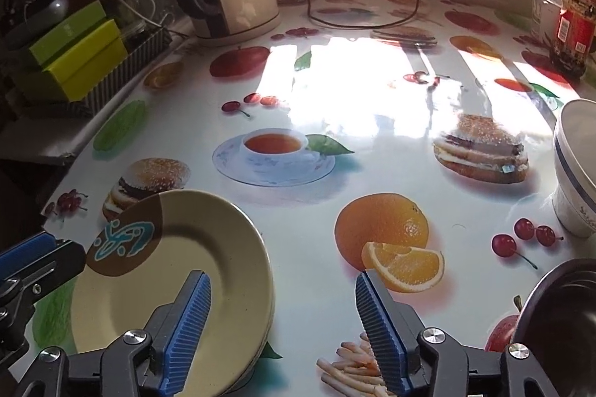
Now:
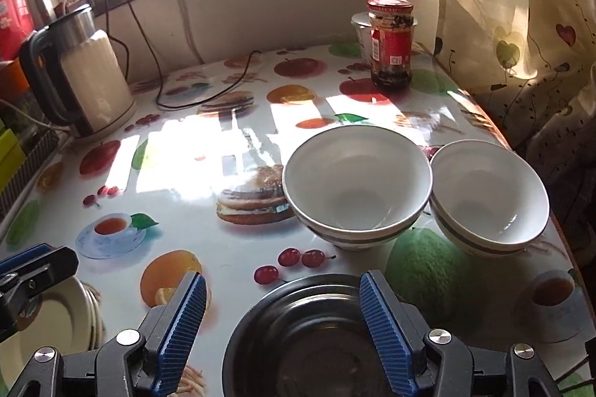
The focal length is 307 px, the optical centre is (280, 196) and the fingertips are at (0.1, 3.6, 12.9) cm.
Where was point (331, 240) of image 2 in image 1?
out of view
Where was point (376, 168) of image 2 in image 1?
out of view
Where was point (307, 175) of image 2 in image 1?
[571, 142]
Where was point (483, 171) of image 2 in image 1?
out of view
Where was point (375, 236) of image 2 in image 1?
out of view
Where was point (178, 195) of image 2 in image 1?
[375, 123]
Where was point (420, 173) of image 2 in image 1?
out of view
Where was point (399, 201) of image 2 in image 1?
out of view
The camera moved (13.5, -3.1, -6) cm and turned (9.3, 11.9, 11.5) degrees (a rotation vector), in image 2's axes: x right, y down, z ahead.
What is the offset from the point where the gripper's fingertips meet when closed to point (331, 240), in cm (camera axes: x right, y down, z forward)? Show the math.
Match in image 1: out of view, so can't triangulate
Depth ≈ 20.3 cm
Right of the camera = (x - centre x) × depth / focal length = (331 - 280) × 20.3 / 307 = 3.4 cm
Down from the camera = (y - centre y) × depth / focal length = (240 - 196) × 20.3 / 307 = 2.9 cm
From the fingertips = (right, down, depth) - fingertips = (3.4, 2.9, 20.3) - (0.1, 3.6, 12.9) = (3.3, -0.7, 7.4) cm
Would the fingertips close on that exact spot? no
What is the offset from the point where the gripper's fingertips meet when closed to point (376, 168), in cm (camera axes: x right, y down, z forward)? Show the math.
Match in image 1: out of view, so can't triangulate
Depth ≈ 24.5 cm
Right of the camera ≈ 7.9 cm
Down from the camera ≈ -2.3 cm
From the fingertips = (right, down, depth) - fingertips = (7.9, -2.3, 24.5) - (0.1, 3.6, 12.9) = (7.8, -5.9, 11.6) cm
Would the fingertips close on that exact spot? no
